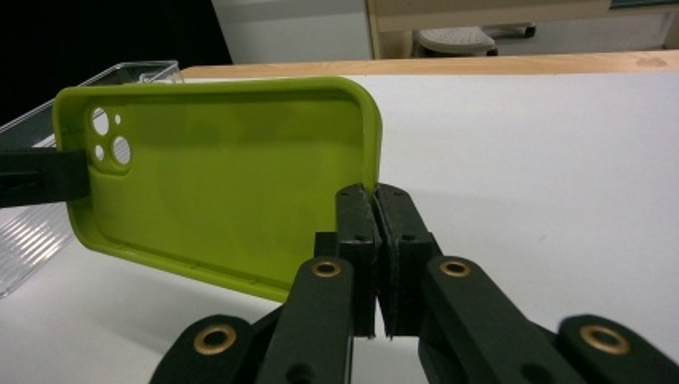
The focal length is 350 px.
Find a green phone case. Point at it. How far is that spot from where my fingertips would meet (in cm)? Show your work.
Where the fingertips would meet: at (366, 212), depth ≈ 11.2 cm
Green phone case: at (208, 205), depth ≈ 14.6 cm
Ahead = object depth - fingertip depth = 14.6 - 11.2 = 3.4 cm
Right of the fingertips ≈ -6.3 cm
Down from the fingertips ≈ -0.1 cm
Distance = sqrt(ahead^2 + right^2 + down^2) = sqrt(3.4^2 + (-6.3)^2 + (-0.1)^2) = 7.2 cm
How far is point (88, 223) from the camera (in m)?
0.173
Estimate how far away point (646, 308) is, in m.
0.168
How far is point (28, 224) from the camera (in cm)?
27.0
